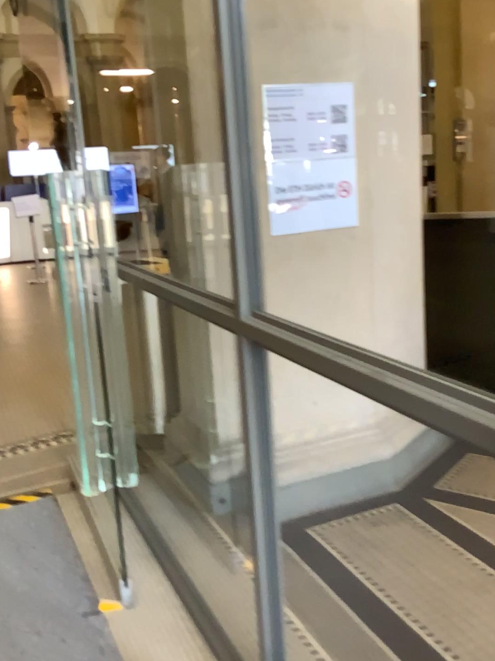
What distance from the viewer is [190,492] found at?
3.53 meters

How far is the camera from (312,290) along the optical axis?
321 cm

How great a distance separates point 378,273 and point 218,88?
1852mm

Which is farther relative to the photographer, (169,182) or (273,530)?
(169,182)

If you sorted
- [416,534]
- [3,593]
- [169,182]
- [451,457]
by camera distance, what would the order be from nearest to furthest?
[3,593], [416,534], [169,182], [451,457]

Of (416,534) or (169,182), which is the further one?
(169,182)

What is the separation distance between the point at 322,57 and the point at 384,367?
2.17 m

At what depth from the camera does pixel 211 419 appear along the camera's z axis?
3.58m

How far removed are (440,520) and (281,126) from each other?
1799 millimetres

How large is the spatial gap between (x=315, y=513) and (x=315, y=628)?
0.82 meters

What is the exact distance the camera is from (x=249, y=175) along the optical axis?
1.64 meters

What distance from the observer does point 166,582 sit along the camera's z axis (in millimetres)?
2783

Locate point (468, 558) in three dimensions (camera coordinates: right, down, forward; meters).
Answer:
(0.85, 0.87, 2.85)

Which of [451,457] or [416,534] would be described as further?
[451,457]

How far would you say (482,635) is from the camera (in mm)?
2369

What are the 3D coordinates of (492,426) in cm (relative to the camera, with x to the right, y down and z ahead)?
(32, 13, 97)

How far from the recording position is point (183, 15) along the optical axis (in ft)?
9.81

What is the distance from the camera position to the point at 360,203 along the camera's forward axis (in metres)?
3.26

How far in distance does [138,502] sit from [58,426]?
1.34 metres

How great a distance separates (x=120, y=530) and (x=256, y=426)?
5.45 ft

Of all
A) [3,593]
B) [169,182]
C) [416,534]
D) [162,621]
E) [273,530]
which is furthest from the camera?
[169,182]

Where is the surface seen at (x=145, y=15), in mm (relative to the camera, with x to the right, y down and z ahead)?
(-446, -1370, 3158)

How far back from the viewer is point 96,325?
8.55 ft
